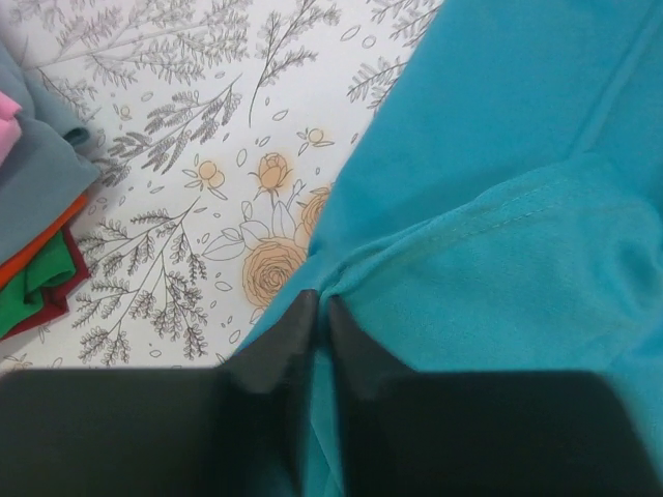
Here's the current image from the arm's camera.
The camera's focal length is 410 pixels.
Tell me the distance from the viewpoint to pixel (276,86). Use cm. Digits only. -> 22
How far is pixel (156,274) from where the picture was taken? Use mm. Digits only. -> 230
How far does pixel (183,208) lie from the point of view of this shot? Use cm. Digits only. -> 23
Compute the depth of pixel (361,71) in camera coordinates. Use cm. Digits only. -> 21
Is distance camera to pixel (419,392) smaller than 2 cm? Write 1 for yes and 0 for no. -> 0
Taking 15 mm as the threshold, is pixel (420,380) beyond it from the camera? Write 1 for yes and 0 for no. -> 1
